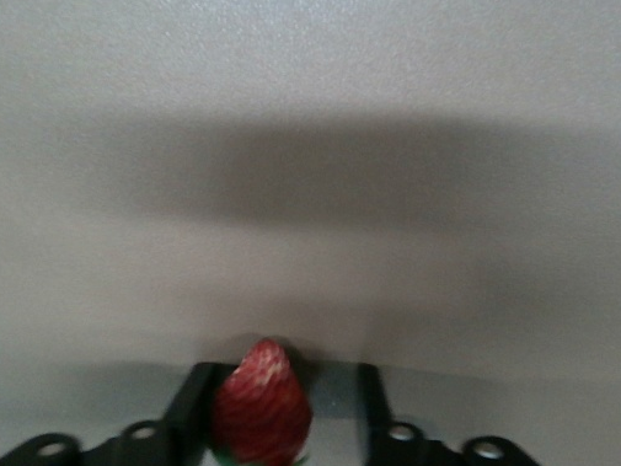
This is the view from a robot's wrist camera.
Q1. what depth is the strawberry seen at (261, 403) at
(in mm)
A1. 124 mm

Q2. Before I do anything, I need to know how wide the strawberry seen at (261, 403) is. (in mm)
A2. 27 mm

